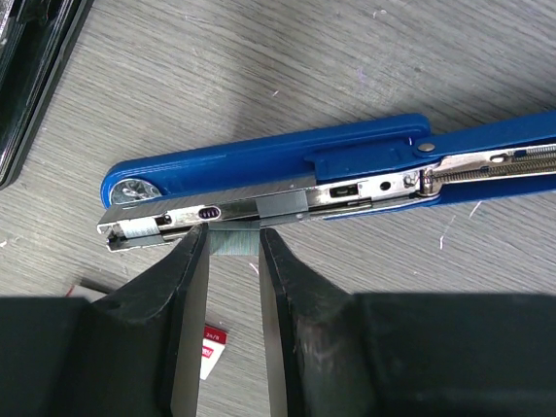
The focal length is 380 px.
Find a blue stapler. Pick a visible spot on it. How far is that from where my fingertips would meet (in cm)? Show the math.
Where the fingertips would meet: pixel (234, 233), depth ≈ 14.9 cm
Blue stapler: pixel (384, 164), depth ≈ 14.0 cm
Ahead = object depth - fingertip depth = 14.0 - 14.9 = -0.9 cm
Right of the fingertips ≈ 5.5 cm
Down from the fingertips ≈ -2.6 cm
Distance = √(ahead² + right² + down²) = √((-0.9)² + 5.5² + (-2.6)²) = 6.1 cm
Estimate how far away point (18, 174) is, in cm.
19.5
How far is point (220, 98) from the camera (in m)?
0.162
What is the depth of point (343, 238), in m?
0.192
